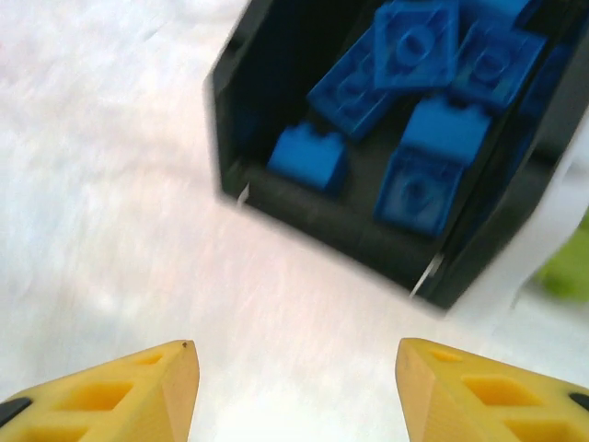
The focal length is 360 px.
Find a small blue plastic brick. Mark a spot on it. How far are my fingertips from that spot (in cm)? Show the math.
Where the fingertips would meet: pixel (296, 358), depth ≈ 9.3 cm
Small blue plastic brick: pixel (416, 41), depth ≈ 16.9 cm
Forward = object depth − fingertip depth = 16.9 − 9.3 = 7.6 cm
Right of the fingertips ≈ 5.8 cm
Down from the fingertips ≈ -12.0 cm
Distance = √(forward² + right² + down²) = √(7.6² + 5.8² + (-12.0)²) = 15.3 cm
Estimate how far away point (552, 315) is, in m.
0.134
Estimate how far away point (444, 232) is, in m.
0.158
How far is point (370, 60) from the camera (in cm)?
18.0
